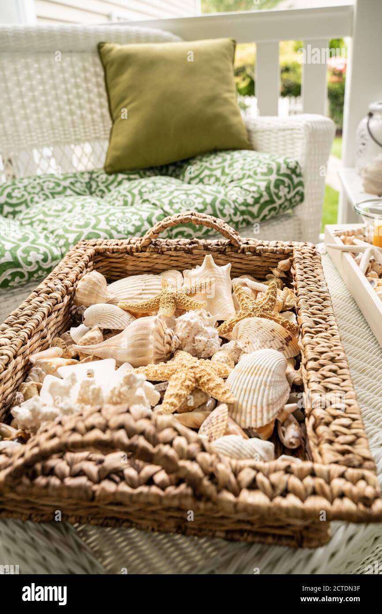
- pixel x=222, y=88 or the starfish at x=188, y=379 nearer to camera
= starfish at x=188, y=379
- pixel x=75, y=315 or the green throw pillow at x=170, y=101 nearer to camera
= pixel x=75, y=315
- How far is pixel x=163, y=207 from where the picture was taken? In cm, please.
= 171.4
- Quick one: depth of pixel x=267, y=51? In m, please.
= 2.341
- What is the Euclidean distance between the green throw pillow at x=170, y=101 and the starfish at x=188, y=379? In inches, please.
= 55.2
